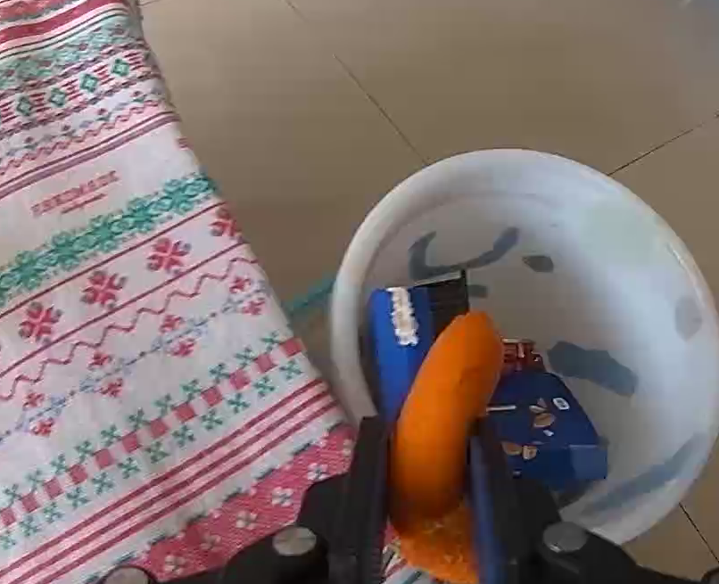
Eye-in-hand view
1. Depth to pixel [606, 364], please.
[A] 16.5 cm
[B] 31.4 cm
[B]
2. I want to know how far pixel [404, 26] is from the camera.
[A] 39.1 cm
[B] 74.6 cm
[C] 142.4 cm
[B]
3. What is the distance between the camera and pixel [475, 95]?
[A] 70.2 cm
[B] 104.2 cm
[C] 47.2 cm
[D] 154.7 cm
[A]
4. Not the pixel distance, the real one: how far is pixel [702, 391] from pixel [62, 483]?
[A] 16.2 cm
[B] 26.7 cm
[B]
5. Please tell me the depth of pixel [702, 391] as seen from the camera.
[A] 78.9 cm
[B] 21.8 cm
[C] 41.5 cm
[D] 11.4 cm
[B]
